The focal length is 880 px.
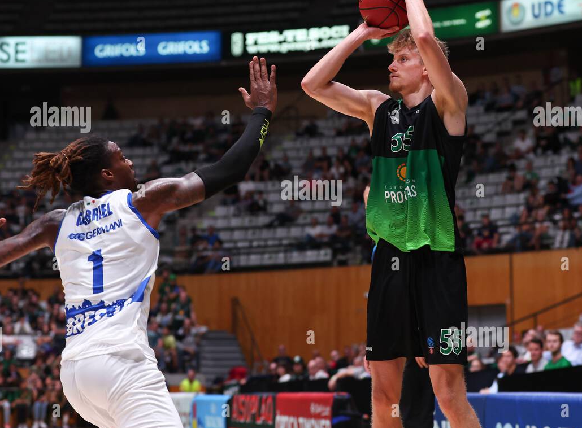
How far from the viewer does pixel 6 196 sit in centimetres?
2452

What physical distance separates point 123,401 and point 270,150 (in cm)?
2206

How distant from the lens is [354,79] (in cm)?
2632

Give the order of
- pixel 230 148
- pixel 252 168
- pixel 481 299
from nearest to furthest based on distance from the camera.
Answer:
1. pixel 230 148
2. pixel 481 299
3. pixel 252 168

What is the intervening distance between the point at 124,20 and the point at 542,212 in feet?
47.5

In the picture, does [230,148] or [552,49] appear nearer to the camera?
[230,148]

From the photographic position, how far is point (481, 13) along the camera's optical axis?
71.1ft

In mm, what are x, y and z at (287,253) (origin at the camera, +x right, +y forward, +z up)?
(-87, 21098, -953)

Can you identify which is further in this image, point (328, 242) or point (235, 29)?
point (235, 29)

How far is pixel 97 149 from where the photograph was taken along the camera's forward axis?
387 centimetres

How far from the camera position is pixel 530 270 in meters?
17.4

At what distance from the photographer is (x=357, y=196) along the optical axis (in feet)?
68.8

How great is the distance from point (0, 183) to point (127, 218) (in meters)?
23.2

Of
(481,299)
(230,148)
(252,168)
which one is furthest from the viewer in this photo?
(252,168)

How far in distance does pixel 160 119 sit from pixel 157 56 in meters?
2.28

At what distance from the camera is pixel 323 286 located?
67.6 feet

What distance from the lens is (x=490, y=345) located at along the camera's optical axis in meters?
15.8

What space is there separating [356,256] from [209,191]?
1665 centimetres

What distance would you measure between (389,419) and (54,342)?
16.6 meters

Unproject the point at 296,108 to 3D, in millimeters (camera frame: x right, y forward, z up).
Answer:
(162, 26500, 3183)

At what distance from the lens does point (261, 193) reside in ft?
74.5

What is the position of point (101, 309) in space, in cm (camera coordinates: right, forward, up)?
(-77, 361, -39)

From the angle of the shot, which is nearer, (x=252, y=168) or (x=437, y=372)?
(x=437, y=372)
